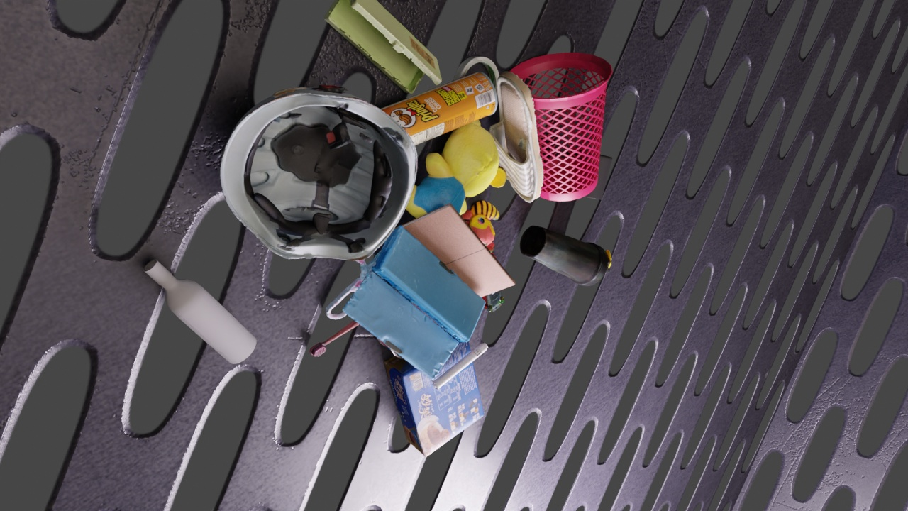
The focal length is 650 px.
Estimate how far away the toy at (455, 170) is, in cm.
112.8
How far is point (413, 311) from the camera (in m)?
1.076
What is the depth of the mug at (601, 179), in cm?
135.5
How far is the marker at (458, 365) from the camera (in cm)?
121.8
